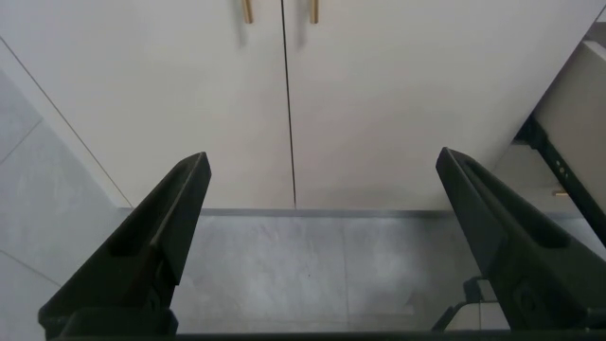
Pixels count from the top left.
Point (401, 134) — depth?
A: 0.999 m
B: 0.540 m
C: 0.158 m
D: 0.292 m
B
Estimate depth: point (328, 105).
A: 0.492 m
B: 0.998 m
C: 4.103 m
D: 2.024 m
A
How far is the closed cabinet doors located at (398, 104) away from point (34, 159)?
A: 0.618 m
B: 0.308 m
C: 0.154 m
A
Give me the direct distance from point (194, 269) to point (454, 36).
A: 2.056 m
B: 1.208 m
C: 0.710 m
C
